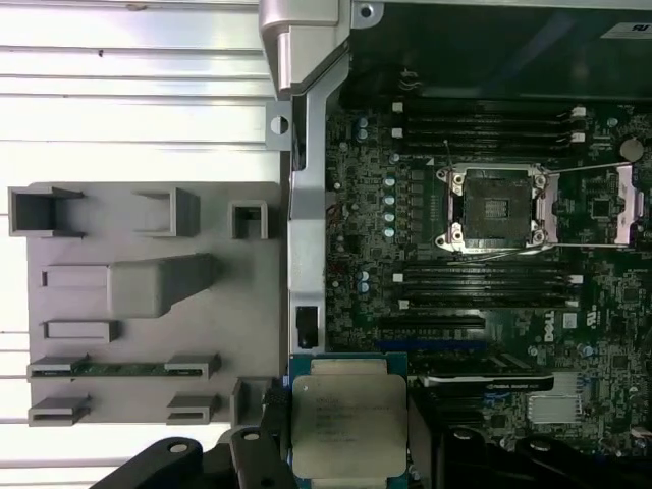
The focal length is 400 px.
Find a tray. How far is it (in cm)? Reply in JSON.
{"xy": [153, 294], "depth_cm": 20.6}
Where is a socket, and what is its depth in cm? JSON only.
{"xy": [496, 209], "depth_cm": 33.9}
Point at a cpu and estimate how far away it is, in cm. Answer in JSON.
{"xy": [348, 423], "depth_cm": 14.5}
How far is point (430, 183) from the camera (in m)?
0.339
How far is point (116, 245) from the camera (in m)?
0.340
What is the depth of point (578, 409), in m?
0.343
